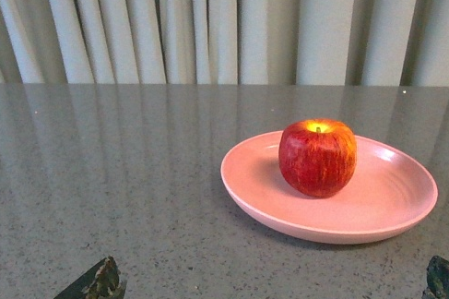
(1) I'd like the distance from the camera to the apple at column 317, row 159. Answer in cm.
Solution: 31.0 centimetres
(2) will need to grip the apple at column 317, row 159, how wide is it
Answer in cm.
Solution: 6.8 centimetres
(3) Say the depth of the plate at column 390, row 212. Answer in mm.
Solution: 326 millimetres
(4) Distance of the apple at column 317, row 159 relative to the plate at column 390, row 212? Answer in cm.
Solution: 8.4 centimetres
